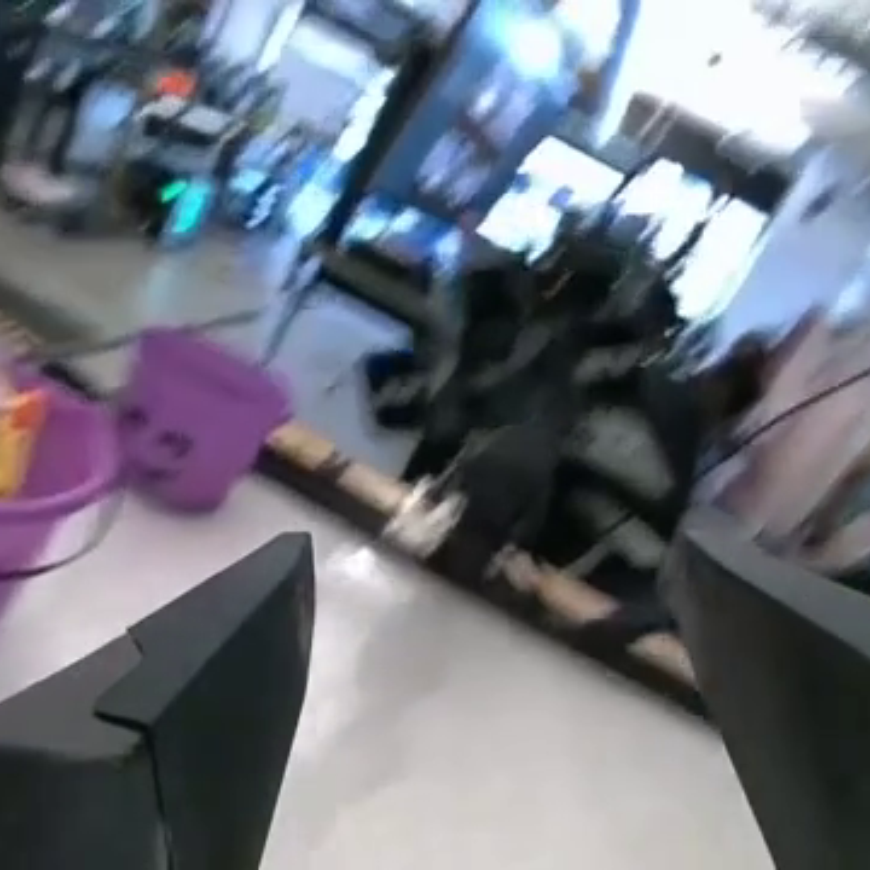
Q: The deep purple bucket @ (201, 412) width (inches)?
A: 4.6in
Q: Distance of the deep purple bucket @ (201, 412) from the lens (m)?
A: 0.620m
